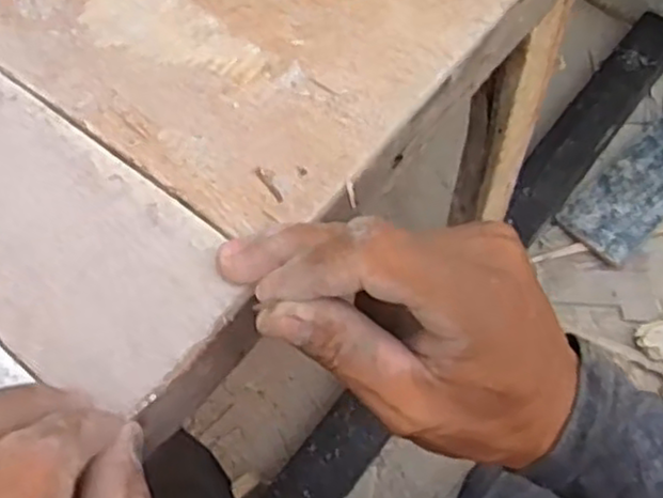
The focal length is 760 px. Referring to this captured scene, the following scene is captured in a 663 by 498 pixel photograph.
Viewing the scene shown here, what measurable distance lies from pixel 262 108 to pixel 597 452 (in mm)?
196

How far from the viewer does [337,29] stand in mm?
345

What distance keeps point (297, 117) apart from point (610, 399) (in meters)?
0.175

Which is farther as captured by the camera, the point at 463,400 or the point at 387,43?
the point at 387,43

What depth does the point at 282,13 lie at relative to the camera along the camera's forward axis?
0.350m

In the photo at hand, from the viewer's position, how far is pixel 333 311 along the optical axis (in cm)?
27.1

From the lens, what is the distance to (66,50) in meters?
0.353

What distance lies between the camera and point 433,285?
0.250m

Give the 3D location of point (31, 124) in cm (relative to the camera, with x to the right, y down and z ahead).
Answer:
(-13.0, -5.5, 33.5)

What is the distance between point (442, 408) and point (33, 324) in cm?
15.4

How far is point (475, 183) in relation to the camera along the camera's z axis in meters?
0.563

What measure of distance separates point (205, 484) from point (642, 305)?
23.70 inches

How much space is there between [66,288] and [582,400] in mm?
205

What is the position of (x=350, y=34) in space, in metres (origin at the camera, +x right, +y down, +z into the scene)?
(0.010, -0.099, 0.343)

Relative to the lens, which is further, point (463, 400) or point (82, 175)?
point (82, 175)

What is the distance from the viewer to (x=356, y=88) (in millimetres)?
329

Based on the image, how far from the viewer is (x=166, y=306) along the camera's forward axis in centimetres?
29.0

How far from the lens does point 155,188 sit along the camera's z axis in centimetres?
31.3

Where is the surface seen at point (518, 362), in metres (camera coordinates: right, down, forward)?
(0.066, 0.039, 0.265)

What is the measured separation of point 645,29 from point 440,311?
935 mm
